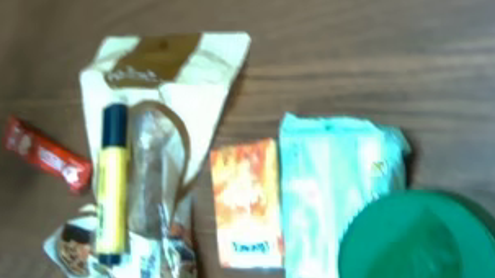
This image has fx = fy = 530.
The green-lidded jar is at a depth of 20.2 centimetres.
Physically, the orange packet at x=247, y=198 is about 7.5 centimetres in length.
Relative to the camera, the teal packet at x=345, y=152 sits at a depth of 28.5 centimetres.
